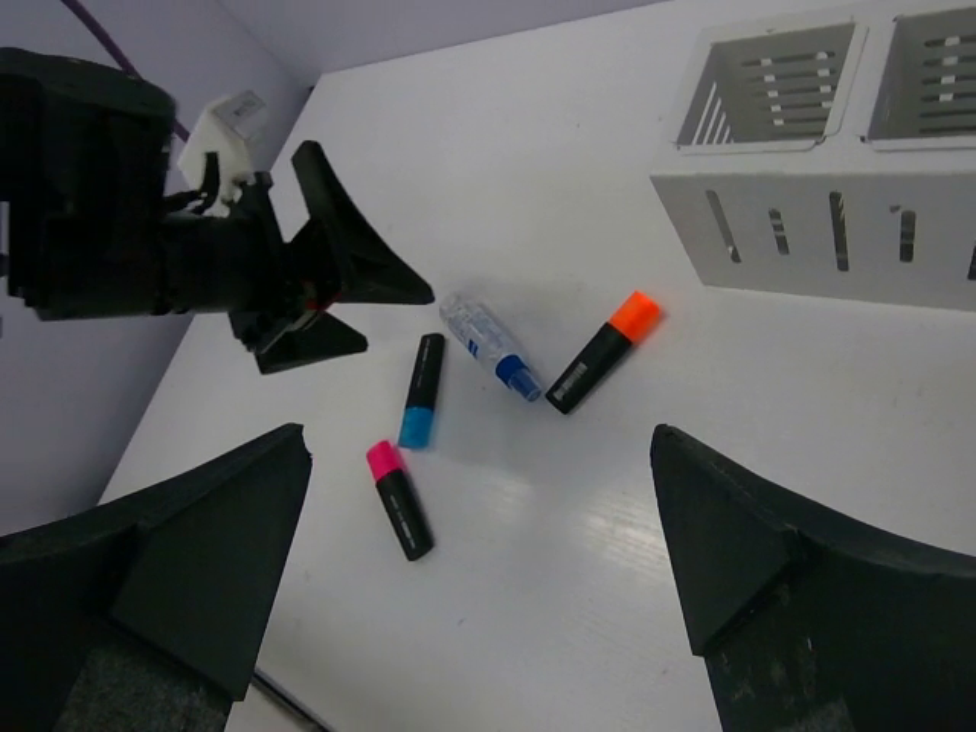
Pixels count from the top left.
Between the white container @ (x=815, y=174) and the blue cap @ (x=418, y=418), the greater distance from the camera belongs to the blue cap.
Width-wise, the bottle @ (x=473, y=324) comes in at 1.2 inches.
Of the orange-capped highlighter @ (x=638, y=313) and the pink cap @ (x=385, y=458), the shallower in depth is the orange-capped highlighter.
